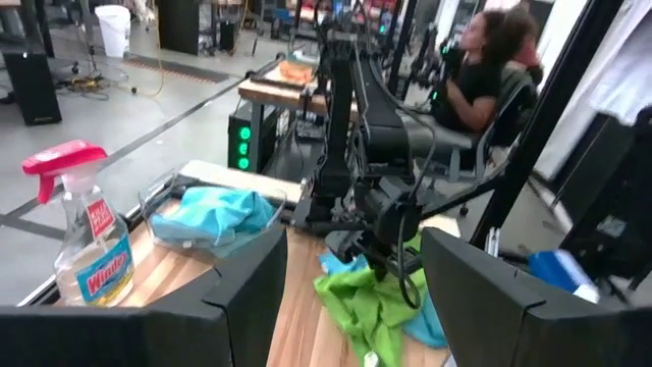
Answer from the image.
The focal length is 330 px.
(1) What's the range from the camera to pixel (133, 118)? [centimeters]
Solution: Approximately 321.0 cm.
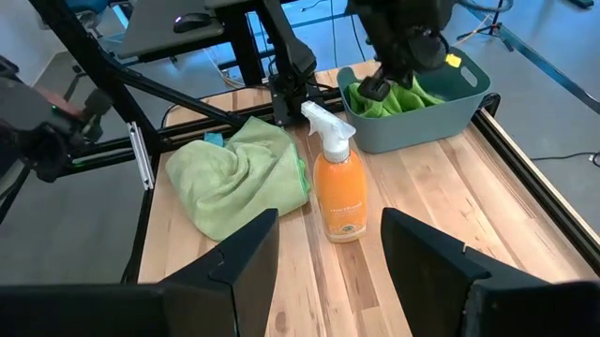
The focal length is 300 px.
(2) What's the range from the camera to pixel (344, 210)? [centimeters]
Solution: Approximately 44.9 cm.
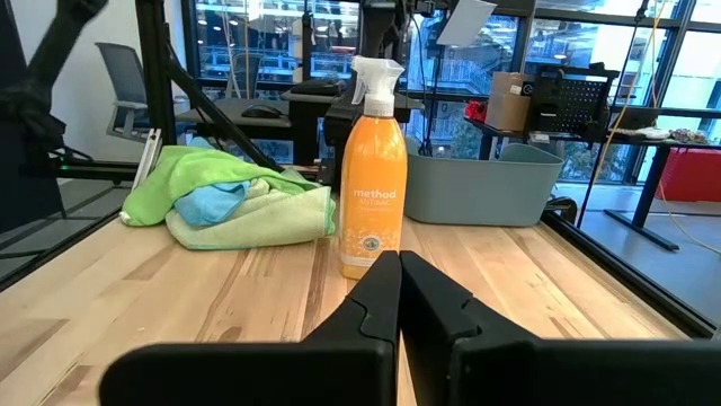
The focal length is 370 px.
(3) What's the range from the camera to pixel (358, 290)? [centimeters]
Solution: Approximately 7.8 cm.
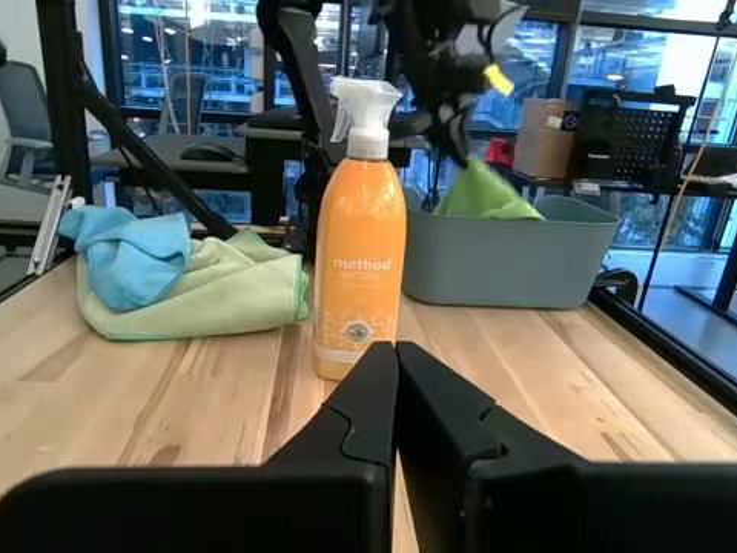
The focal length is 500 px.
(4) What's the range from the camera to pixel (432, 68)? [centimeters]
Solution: Approximately 57.4 cm.
